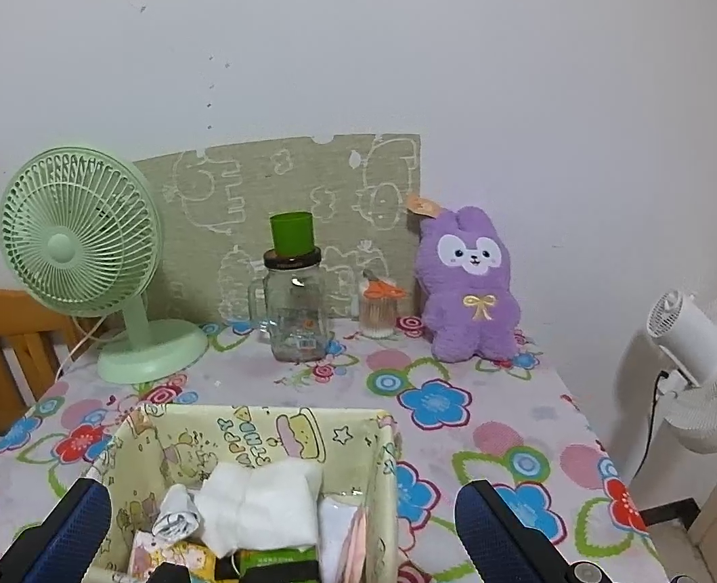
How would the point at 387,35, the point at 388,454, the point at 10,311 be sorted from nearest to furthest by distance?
the point at 388,454, the point at 387,35, the point at 10,311

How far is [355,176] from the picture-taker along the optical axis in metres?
0.595

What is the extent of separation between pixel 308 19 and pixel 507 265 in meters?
0.440

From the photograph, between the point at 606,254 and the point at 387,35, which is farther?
the point at 606,254

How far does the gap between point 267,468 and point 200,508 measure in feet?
0.200

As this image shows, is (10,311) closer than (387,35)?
No

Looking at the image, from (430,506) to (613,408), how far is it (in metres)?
0.671

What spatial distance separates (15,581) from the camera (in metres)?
0.044

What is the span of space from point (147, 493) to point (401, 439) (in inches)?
9.50

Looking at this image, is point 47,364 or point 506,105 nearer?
point 506,105

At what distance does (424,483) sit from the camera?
1.092 feet

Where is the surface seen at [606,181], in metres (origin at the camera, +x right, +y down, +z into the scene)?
(0.422, -0.199, 0.599)

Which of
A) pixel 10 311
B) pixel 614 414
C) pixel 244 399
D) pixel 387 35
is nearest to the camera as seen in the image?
pixel 244 399

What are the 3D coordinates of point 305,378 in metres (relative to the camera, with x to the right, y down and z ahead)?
(-0.064, 0.105, 0.497)

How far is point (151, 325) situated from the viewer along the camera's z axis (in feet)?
1.947

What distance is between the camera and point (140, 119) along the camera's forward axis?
1.770 feet

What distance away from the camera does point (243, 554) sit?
22.5cm

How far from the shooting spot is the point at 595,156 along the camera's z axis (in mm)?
584

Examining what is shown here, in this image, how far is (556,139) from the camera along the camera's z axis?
578 millimetres

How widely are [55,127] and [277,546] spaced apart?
2.286ft

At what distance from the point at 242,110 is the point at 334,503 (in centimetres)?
52.3

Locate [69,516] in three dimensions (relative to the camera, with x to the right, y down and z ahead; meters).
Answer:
(-0.066, 0.050, 0.068)

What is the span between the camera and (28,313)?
0.594 m
